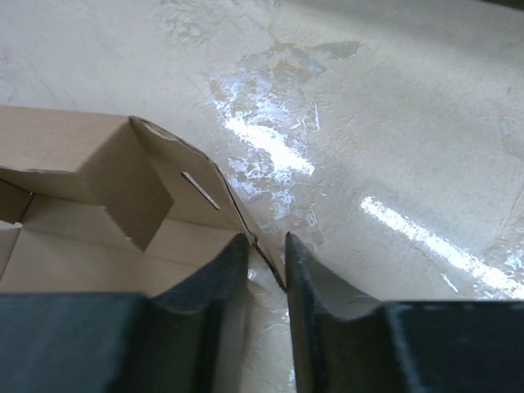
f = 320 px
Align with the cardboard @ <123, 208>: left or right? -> left
